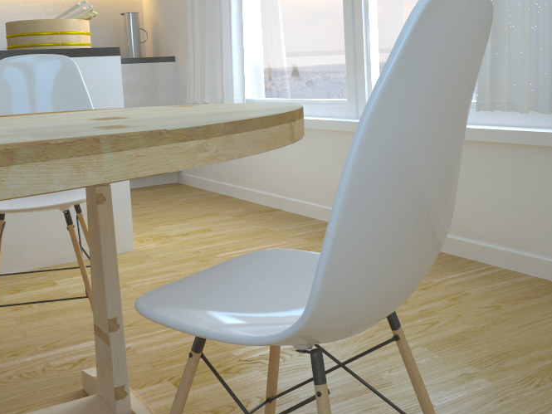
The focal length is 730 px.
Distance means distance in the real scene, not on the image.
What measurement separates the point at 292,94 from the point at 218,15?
739 millimetres

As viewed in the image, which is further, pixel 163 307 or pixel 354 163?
pixel 163 307

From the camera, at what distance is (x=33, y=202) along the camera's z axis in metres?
2.24

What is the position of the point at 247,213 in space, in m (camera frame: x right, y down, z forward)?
(-0.16, 0.04, 4.23)

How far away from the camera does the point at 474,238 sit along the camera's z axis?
2.99 meters

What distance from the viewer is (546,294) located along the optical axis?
253cm

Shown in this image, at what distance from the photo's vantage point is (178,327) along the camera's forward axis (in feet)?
3.32

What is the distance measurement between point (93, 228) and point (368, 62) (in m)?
2.24

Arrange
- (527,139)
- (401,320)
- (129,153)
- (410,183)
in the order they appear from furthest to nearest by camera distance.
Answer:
(527,139) → (401,320) → (129,153) → (410,183)

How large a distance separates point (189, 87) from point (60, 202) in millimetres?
2920

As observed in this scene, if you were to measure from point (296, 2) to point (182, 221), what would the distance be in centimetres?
138

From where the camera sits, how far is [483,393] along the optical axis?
5.99 ft

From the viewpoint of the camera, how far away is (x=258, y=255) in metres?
1.34

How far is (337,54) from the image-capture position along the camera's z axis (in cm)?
376

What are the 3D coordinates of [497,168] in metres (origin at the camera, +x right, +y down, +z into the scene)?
(0.85, -0.15, 2.82)

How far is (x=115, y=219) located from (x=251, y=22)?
1.71 metres

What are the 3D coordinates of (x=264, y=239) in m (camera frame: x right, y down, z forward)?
(-0.06, 0.15, 3.57)

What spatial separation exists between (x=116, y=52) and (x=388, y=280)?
8.60ft

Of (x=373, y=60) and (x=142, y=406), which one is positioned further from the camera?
(x=373, y=60)

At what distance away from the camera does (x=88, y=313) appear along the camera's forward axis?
261cm

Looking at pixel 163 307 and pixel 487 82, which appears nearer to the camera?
pixel 163 307

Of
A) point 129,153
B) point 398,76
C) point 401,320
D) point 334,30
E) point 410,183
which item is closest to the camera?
point 398,76

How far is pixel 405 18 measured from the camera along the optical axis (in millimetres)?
3275
